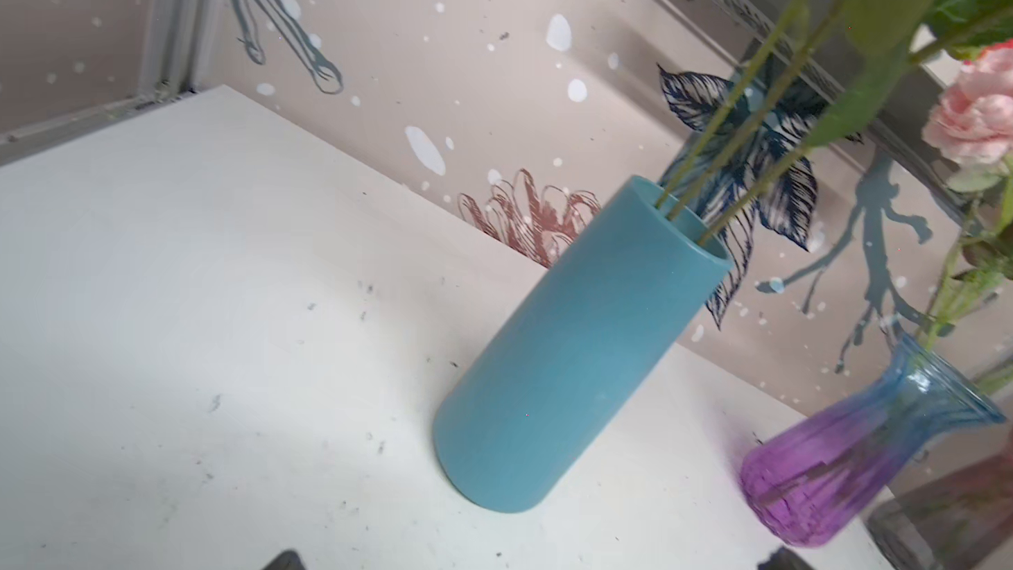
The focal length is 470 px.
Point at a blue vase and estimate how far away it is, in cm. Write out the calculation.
Location: (597, 324)
Opposite edges: (519, 305), (629, 395)
Size in the image = sqrt((629 - 519)**2 + (395 - 305)**2) = 142 px
Actual size ~ 8.1 cm
Depth = focal length * actual size / size in the image = 470 * 8.1 / 142 = 26.8 cm
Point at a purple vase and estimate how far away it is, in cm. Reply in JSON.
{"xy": [819, 472], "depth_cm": 46.5}
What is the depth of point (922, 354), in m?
0.415
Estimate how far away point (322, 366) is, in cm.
33.1
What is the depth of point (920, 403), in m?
0.418
